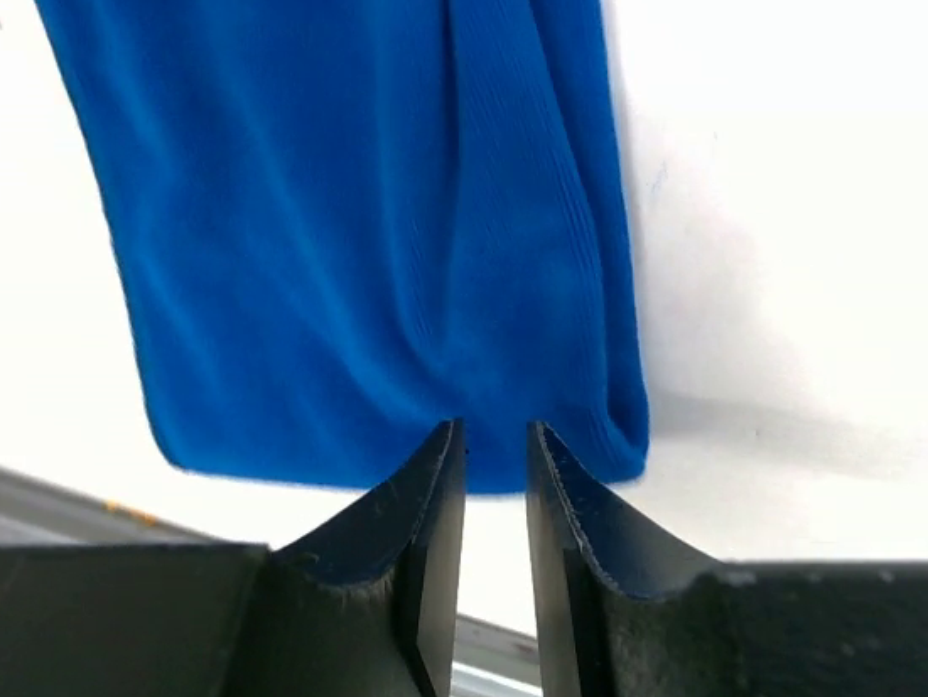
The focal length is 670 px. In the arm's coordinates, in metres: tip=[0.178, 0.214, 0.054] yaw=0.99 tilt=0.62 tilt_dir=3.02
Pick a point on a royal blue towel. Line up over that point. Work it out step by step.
Royal blue towel: at (353, 144)
Where the gripper would land: (528, 390)
Error right in the picture ≈ -0.041 m
Error up in the picture ≈ 0.063 m
Picture right, in the arm's axes = (cos(yaw), sin(yaw)) = (cos(0.99), sin(0.99)) = (0.549, 0.836)
Picture up, in the arm's axes = (-sin(yaw), cos(yaw)) = (-0.836, 0.549)
Move = error right × picture right + error up × picture up = -0.041 × (0.549, 0.836) + 0.063 × (-0.836, 0.549) = (-0.075, 0.000) m
Target = tip + move = (0.178, 0.214) + (-0.075, 0.000) = (0.103, 0.214) m
Distance to move = √((-0.075)² + 0.000²) = 0.075 m
Lined up before moving (within 0.02 m)? 0.075 ≥ 0.02, so no
